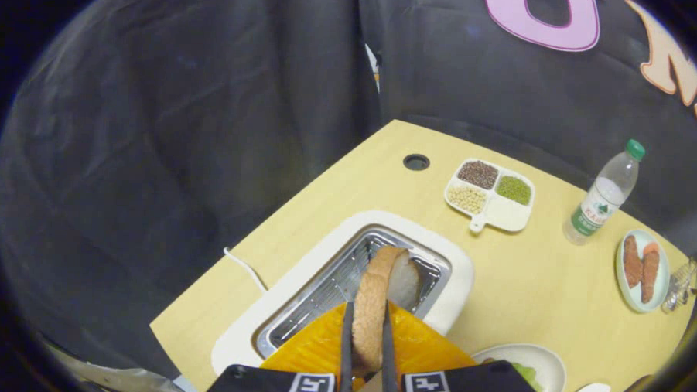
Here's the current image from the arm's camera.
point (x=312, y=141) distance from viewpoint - 683 mm
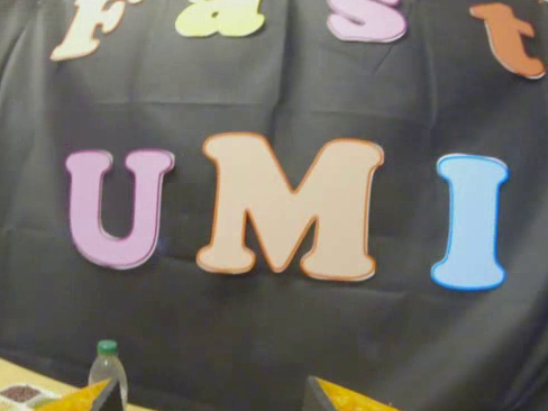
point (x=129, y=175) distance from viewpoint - 729 mm
